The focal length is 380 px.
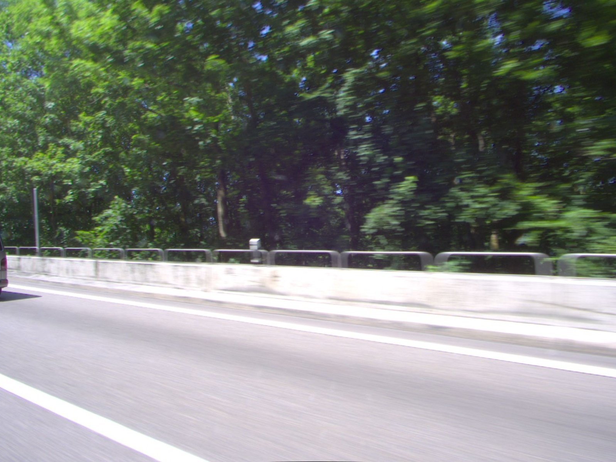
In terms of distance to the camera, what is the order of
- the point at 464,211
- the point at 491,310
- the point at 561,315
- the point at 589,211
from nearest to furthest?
the point at 561,315 < the point at 491,310 < the point at 589,211 < the point at 464,211

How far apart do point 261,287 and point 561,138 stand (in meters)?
8.78

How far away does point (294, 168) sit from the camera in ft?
51.7

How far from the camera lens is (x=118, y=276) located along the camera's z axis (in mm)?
12740

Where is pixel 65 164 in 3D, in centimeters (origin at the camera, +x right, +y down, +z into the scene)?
(-1280, -340, 2029)

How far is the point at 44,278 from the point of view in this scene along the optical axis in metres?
14.4

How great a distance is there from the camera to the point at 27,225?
2707 cm

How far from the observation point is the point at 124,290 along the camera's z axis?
36.8ft

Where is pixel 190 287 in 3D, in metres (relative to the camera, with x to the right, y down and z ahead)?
(-3.31, 1.54, 10.70)

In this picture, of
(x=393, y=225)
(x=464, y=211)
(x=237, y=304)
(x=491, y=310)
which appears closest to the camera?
(x=491, y=310)

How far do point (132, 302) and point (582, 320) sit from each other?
379 inches

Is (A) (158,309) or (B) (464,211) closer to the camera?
(A) (158,309)

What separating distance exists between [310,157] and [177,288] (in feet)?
28.4

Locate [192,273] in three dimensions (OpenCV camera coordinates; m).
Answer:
(-3.25, 1.15, 10.69)

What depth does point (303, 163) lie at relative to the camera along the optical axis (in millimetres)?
16307

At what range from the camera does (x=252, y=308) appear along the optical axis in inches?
332

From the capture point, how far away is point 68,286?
13.1m

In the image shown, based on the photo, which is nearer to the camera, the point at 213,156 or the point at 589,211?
the point at 589,211

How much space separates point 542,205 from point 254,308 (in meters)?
7.80

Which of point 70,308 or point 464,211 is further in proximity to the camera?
point 464,211

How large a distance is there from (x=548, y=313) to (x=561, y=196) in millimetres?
5608

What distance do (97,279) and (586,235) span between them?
15.5 metres

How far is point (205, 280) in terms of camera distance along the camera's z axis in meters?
10.3
